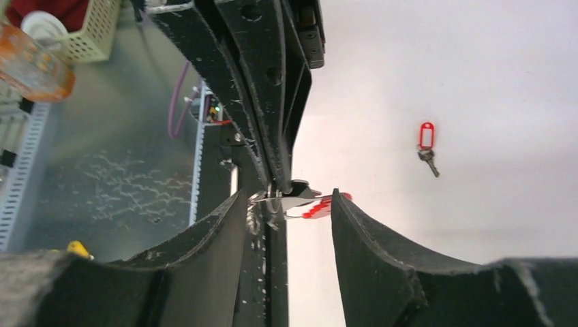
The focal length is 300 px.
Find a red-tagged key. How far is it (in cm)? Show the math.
Location: (428, 129)
Edges: (426, 149), (427, 121)
Apparent size = √((427 - 426)² + (149 - 121)²) = 28 px
True size ≈ 4.7 cm
Depth = focal length · true size / apparent size = 300 · 4.7 / 28 = 50.4 cm
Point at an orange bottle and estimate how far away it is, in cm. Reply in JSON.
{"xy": [35, 71], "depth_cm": 53.7}
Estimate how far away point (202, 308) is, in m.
0.071
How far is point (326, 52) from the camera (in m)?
0.595
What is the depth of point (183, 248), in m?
0.078
